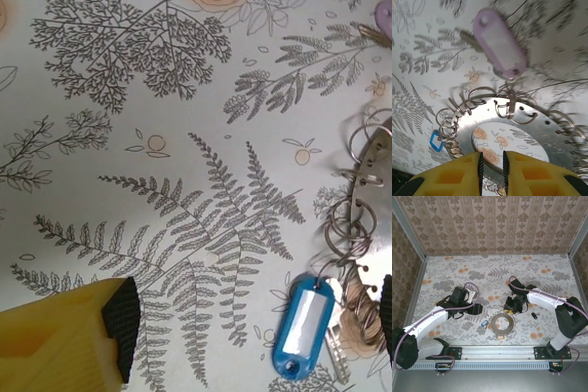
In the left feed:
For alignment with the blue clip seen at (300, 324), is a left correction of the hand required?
no

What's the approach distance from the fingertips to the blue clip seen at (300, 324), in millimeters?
67

